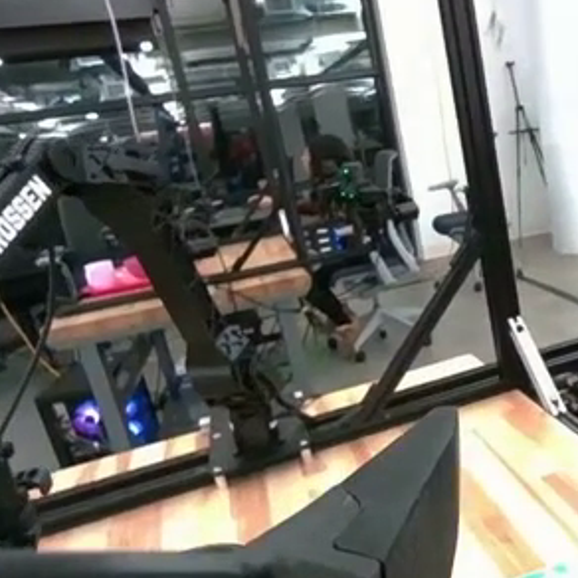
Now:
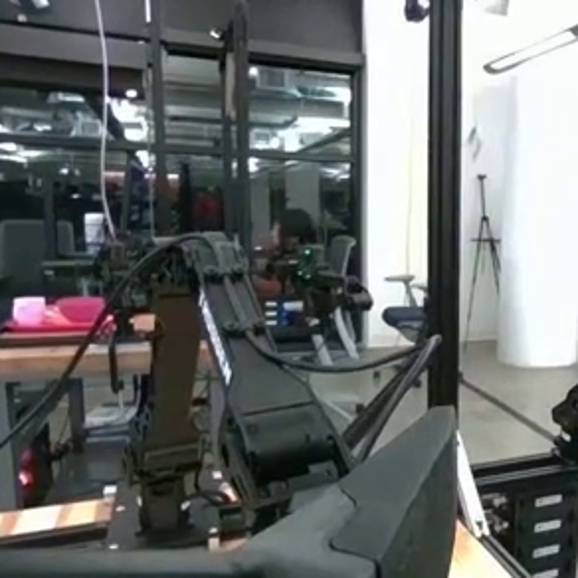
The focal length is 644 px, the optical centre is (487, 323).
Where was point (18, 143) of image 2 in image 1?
[54, 117]
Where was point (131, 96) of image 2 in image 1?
[147, 48]
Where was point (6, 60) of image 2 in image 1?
[21, 34]
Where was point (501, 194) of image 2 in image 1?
[532, 80]
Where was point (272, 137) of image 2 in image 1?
[291, 64]
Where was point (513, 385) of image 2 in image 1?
[574, 273]
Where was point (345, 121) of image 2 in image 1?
[361, 33]
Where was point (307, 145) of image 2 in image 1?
[328, 66]
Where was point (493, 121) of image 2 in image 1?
[513, 1]
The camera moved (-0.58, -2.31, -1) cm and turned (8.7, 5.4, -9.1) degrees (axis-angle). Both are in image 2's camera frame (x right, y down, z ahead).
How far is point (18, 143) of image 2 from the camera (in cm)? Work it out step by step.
In image 1: (54, 117)
Lens distortion: too large to triangulate
Estimated depth: about 372.0 cm
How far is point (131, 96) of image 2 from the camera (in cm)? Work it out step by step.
In image 1: (147, 48)
Lens distortion: small
Corrected for the turn = (147, 48) rotated by (-8.7, -5.4, 9.1) degrees = (129, 93)
Shift in y = 93 - 96 = -3 px, too small to triangulate
Estimated depth: about 389.6 cm
